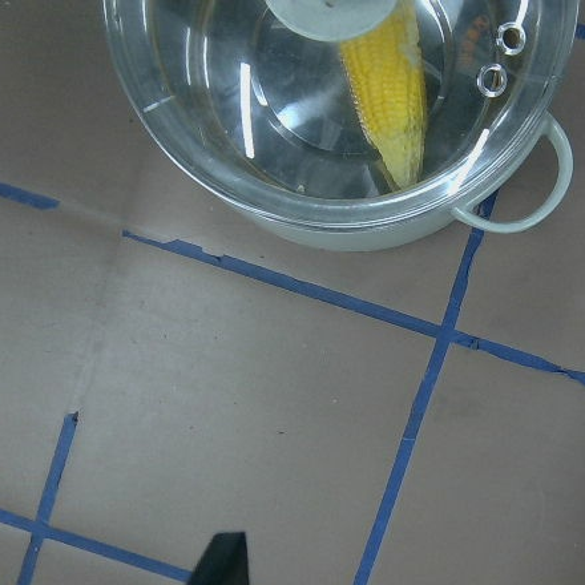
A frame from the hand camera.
Tell me the up/down offset of the corn at x=380, y=59 relative to the end effector's line of sight in the wrist image. -> Looks like 18.5 cm up.
How far forward of the tool tip is the corn at x=380, y=59, along the tool axis? -> 22.0 cm more.
